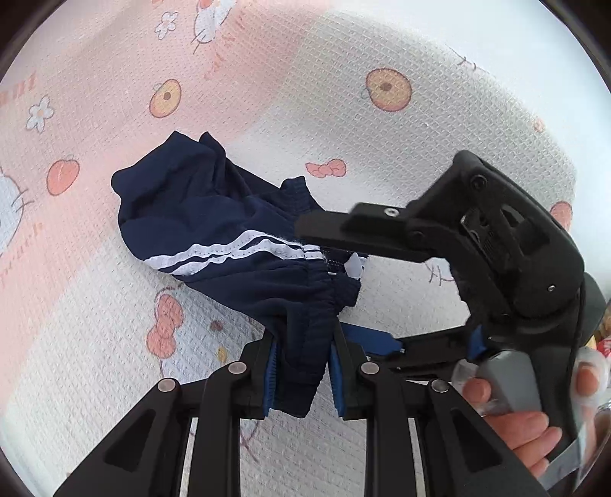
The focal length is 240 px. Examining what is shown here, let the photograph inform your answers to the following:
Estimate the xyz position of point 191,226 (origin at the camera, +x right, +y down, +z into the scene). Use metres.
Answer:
(-0.080, -0.024, 0.154)

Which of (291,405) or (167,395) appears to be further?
(291,405)

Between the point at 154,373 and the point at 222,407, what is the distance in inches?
5.21

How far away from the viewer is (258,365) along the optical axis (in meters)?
0.08

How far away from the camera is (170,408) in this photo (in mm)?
52

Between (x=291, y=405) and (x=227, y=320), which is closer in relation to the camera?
(x=291, y=405)

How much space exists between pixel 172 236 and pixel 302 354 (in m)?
0.12

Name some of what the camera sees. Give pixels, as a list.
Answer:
- pink-and-white cartoon-print blanket (267, 96)
- shorts (229, 245)

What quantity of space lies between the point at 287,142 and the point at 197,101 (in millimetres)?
158

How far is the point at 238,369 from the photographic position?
0.241 feet

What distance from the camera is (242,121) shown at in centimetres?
27.1

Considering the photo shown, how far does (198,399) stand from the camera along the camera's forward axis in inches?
2.45

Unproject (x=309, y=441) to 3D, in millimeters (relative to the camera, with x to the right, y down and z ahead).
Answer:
(5, 137, 140)

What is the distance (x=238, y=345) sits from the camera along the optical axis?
16.6 cm

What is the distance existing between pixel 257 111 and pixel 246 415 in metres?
0.33

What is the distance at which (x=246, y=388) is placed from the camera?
2.68 inches

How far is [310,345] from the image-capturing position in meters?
0.10

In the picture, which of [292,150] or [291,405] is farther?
[292,150]
